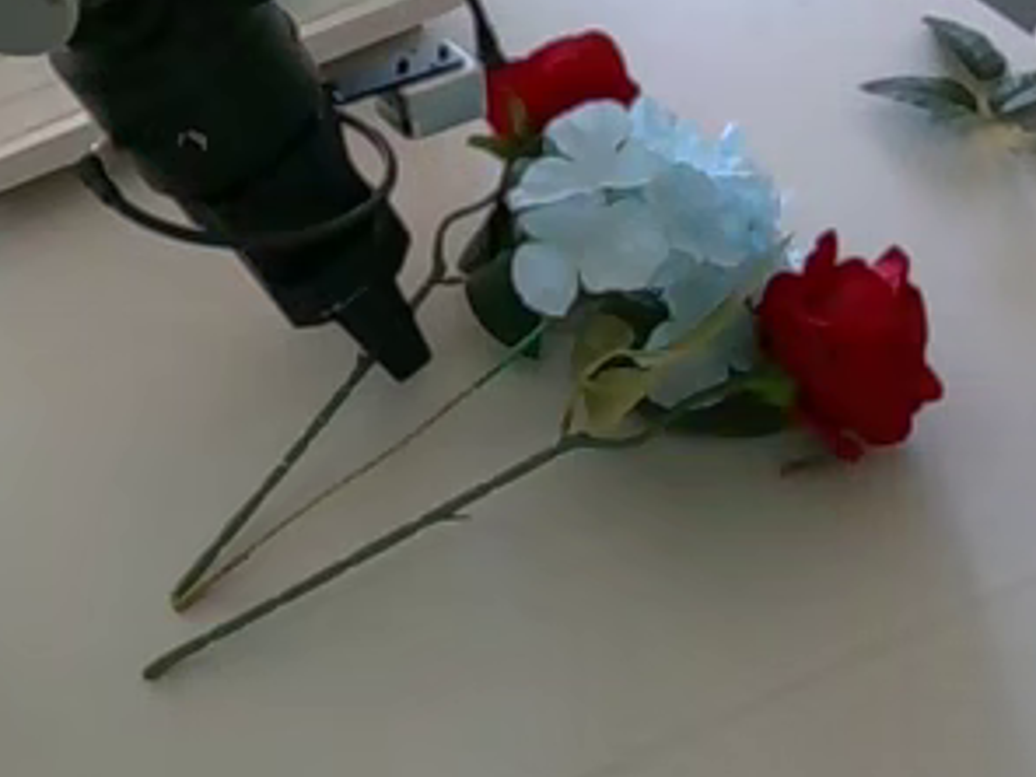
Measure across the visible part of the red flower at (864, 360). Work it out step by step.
Actual size ≈ 7.9 cm
Opposite edges: (813, 257), (903, 439)
Apparent size = √((903 − 813)² + (439 − 257)²) = 203 px
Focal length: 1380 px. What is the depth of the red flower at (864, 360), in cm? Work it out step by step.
Depth = focal length × actual size ÷ apparent size = 1380 × 7.9 ÷ 203 = 53.7 cm
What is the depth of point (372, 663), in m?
0.539
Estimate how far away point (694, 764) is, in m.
0.481
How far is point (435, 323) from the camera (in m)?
0.665
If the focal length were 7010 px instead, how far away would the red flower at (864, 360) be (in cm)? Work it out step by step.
Depth = focal length × actual size ÷ apparent size = 7010 × 7.9 ÷ 203 = 272.8 cm
